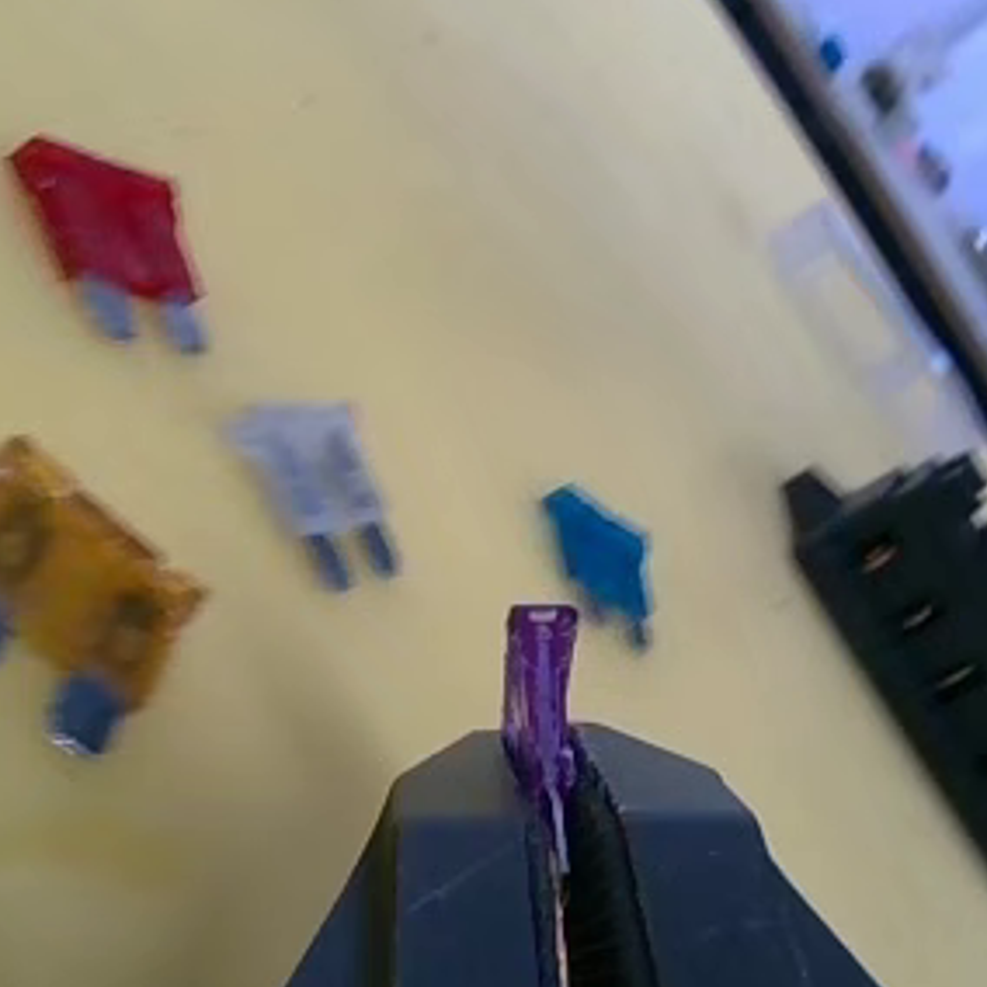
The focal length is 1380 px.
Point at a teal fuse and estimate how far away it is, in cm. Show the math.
Location: (596, 550)
Opposite edges: (585, 495), (631, 641)
Size in the image = √((631 − 585)² + (641 − 495)²) = 153 px
True size ≈ 2.3 cm
Distance = focal length × true size ÷ size in the image = 1380 × 2.3 ÷ 153 = 20.7 cm
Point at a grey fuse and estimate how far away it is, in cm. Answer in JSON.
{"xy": [317, 477], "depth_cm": 15.4}
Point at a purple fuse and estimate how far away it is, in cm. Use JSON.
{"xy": [536, 693], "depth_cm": 10.4}
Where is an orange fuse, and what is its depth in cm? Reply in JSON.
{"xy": [67, 578], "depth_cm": 11.2}
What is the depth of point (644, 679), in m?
0.20
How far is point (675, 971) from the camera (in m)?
0.07
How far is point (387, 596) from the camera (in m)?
0.16
